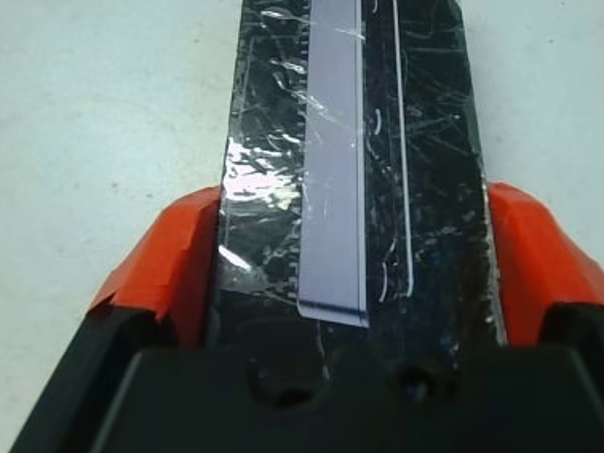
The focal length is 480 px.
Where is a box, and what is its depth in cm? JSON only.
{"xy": [355, 236], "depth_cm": 9.7}
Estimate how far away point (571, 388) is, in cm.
5.5
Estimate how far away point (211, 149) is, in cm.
12.9
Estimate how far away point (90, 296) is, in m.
0.11
